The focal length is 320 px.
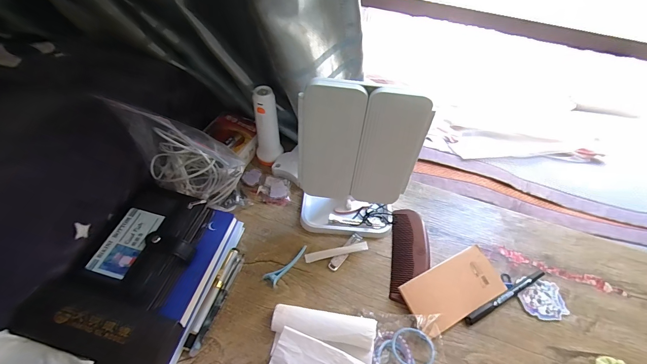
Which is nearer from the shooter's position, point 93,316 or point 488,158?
point 93,316

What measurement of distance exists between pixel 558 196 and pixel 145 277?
34.77 inches

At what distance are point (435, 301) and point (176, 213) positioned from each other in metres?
0.355

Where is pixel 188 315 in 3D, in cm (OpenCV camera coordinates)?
(-16.0, 15.8, 37.9)

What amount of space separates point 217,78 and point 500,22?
0.917 metres

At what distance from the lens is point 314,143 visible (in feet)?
1.241

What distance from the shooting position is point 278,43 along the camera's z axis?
38.5 cm

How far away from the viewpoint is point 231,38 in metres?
0.469

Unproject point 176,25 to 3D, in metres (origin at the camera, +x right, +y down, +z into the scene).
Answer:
(-0.218, -0.233, 0.476)

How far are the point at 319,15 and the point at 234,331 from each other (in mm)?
405

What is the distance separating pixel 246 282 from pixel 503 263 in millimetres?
370

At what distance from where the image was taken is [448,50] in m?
0.999

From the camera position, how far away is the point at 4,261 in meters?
0.294

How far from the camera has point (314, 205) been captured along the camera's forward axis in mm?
509

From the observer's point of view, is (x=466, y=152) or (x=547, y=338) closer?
(x=547, y=338)

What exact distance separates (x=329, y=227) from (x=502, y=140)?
0.612 meters

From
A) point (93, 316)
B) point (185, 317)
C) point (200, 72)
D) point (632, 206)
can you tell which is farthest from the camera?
point (632, 206)

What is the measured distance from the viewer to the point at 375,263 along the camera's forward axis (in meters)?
0.459

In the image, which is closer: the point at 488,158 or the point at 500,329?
the point at 500,329

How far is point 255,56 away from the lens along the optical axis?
0.515 metres

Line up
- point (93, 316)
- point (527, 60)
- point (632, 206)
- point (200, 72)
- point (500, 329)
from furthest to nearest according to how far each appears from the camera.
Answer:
point (527, 60) > point (632, 206) > point (200, 72) > point (500, 329) > point (93, 316)

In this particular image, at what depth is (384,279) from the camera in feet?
1.461

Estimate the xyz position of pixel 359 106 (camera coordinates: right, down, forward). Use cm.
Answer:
(3.8, -7.9, 33.7)
